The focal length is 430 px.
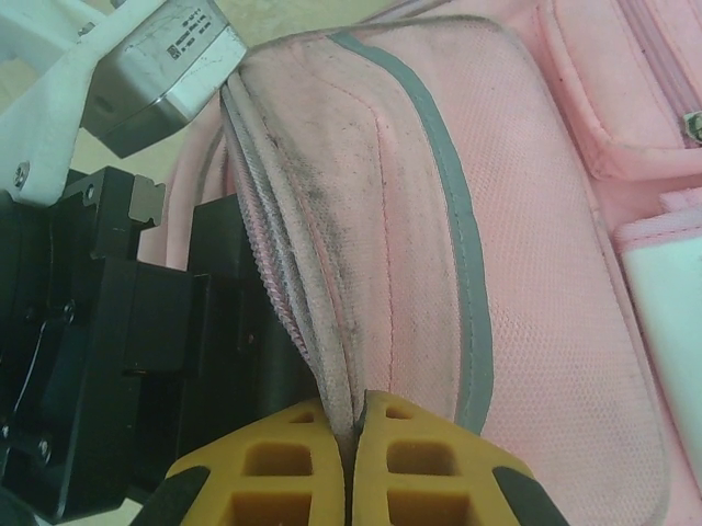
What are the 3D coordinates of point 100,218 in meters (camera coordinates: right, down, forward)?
(-0.055, -0.009, 0.092)

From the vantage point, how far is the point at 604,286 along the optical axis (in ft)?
0.543

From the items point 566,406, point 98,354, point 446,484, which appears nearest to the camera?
point 446,484

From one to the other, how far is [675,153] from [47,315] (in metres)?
0.213

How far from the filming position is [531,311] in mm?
148

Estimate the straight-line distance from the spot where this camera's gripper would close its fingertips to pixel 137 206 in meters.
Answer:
0.070

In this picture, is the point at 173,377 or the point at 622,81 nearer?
the point at 173,377

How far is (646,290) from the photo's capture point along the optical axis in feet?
0.534

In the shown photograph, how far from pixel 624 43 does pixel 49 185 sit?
21.3 cm

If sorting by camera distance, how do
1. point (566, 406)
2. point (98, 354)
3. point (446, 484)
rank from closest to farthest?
point (446, 484)
point (98, 354)
point (566, 406)

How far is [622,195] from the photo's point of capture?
0.175m

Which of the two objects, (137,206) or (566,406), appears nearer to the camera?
(137,206)

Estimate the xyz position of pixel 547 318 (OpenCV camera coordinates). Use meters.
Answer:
(0.068, 0.020, 0.149)

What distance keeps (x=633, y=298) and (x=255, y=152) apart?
0.155 m

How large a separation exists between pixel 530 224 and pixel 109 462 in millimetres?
148

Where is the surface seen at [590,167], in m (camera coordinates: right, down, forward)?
(0.099, -0.039, 0.177)

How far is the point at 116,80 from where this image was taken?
0.100 m

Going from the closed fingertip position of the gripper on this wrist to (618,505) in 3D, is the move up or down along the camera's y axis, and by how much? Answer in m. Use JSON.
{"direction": "down", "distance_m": 0.050}

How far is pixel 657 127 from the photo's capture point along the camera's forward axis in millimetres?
170

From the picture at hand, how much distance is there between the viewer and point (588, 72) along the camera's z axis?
17.7cm

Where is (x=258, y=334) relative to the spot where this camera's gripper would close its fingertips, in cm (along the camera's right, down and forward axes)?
(-2.3, -1.9, 0.4)

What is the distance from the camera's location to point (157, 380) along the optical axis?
98 mm

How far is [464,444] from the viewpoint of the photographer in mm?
69

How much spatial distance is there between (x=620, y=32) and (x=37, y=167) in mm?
214

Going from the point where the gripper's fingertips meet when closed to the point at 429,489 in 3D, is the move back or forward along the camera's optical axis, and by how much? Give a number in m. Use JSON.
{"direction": "back", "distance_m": 0.035}

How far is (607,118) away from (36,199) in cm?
19.6
